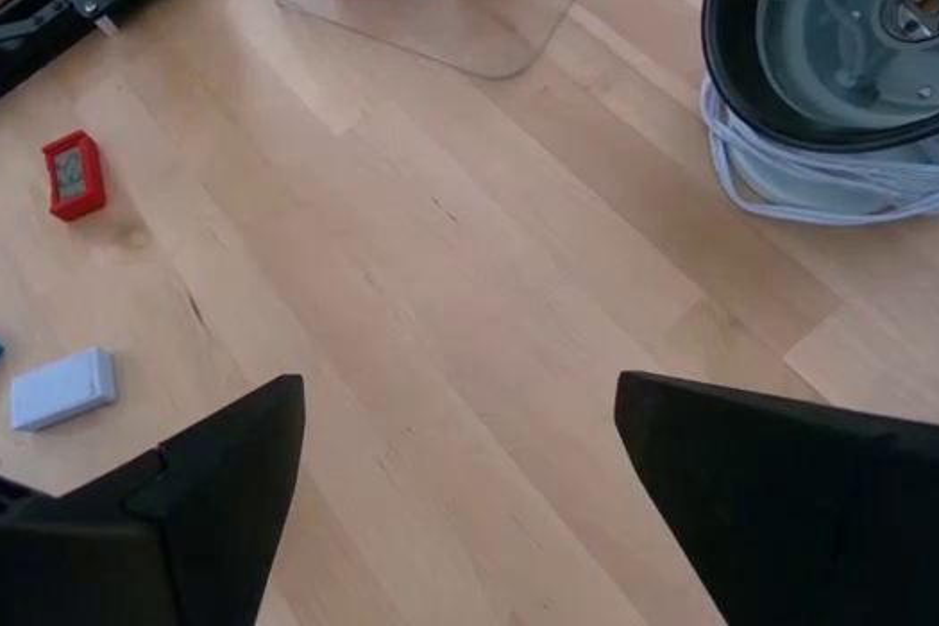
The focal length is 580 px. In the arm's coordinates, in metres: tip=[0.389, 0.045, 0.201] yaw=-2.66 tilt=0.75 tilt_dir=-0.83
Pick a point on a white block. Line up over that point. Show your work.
White block: at (67, 387)
Where the gripper would land: (528, 479)
Gap right in the image ≈ -0.277 m
Gap up in the image ≈ 0.057 m
Image right, in the arm's axes = (cos(yaw), sin(yaw)) = (cos(-2.66), sin(-2.66)) = (-0.886, -0.463)
Image up, in the arm's axes = (-sin(yaw), cos(yaw)) = (0.463, -0.886)
Move = gap right × image right + gap up × image up = -0.277 × (-0.886, -0.463) + 0.057 × (0.463, -0.886) = (0.272, 0.078) m
Goal = tip + move = (0.389, 0.045) + (0.272, 0.078) = (0.661, 0.123) m
Length of the move = √(0.272² + 0.078²) = 0.283 m
Lined up before moving (within 0.02 m)? 0.283 ≥ 0.02, so no
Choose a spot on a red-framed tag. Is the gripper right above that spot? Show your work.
Red-framed tag: at (70, 152)
Where the gripper would land: (528, 479)
Gap right in the image ≈ -0.319 m
Gap up in the image ≈ 0.236 m
Image right, in the arm's axes = (cos(yaw), sin(yaw)) = (cos(-2.66), sin(-2.66)) = (-0.886, -0.463)
Image up, in the arm's axes = (-sin(yaw), cos(yaw)) = (0.463, -0.886)
Move = gap right × image right + gap up × image up = -0.319 × (-0.886, -0.463) + 0.236 × (0.463, -0.886) = (0.392, -0.061) m
Goal = tip + move = (0.389, 0.045) + (0.392, -0.061) = (0.781, -0.016) m
Length of the move = √(0.392² + (-0.061)²) = 0.397 m
Lined up (within 0.02 m)? 0.397 ≥ 0.02, so no
